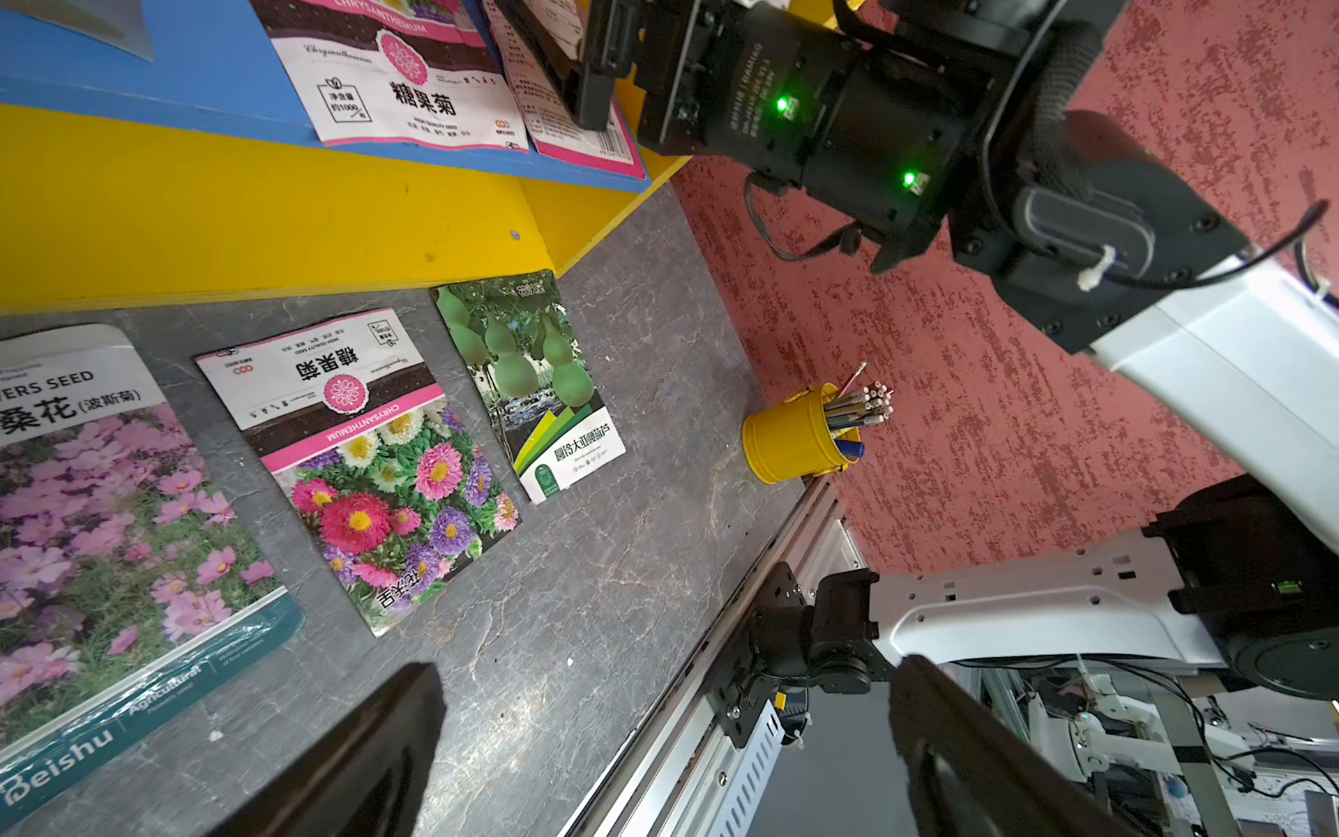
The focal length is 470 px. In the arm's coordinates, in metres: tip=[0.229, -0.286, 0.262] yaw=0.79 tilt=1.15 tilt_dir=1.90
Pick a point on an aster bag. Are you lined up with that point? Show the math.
Aster bag: pixel (332, 396)
Where the gripper would land if lowered straight down: (333, 682)
Gap right in the picture ≈ -0.043 m
Gap up in the picture ≈ 0.146 m
Picture right, in the arm's axes = (cos(yaw), sin(yaw)) = (cos(0.79), sin(0.79)) = (0.704, 0.710)
Picture up, in the arm's axes = (-sin(yaw), cos(yaw)) = (-0.710, 0.704)
Move = gap right × picture right + gap up × picture up = -0.043 × (0.704, 0.710) + 0.146 × (-0.710, 0.704) = (-0.134, 0.072) m
New position = tip + move = (0.229, -0.286) + (-0.134, 0.072) = (0.095, -0.214) m
Length of the move = √((-0.134)² + 0.072²) = 0.152 m
Lined up (within 0.02 m)? 0.152 ≥ 0.02, so no
